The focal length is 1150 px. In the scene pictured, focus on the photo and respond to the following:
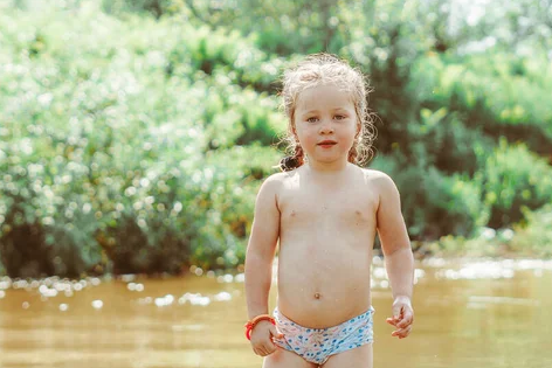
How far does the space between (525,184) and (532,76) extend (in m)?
5.96

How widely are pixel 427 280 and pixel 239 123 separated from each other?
7094mm

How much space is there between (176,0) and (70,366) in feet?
90.3

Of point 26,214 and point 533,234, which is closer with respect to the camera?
point 26,214

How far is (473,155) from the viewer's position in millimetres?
20860

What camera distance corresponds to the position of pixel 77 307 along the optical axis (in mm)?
9111

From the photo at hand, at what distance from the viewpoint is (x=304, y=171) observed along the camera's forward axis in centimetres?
399

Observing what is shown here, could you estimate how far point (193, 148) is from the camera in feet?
42.6

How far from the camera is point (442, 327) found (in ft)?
24.9

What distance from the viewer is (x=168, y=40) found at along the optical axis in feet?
65.8

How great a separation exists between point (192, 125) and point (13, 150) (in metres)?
2.38

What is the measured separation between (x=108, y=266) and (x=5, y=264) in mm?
1127

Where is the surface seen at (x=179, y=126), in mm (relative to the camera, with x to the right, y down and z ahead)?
(-1097, -652, 13042)

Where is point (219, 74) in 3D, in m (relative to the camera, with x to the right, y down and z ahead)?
(-0.97, -1.89, 19.70)

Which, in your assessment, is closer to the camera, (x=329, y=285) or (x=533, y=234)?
(x=329, y=285)

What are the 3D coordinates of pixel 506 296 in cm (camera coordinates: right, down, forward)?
(201, 98, 1005)

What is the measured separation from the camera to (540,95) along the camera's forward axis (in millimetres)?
23852

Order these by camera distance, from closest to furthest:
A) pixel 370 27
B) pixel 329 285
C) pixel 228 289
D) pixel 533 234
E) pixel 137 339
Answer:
1. pixel 329 285
2. pixel 137 339
3. pixel 228 289
4. pixel 533 234
5. pixel 370 27

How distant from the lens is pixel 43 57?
13.4m

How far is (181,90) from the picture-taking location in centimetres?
1388

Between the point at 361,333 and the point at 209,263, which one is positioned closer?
the point at 361,333

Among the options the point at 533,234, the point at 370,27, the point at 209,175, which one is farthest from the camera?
the point at 370,27

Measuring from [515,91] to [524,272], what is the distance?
10.7m
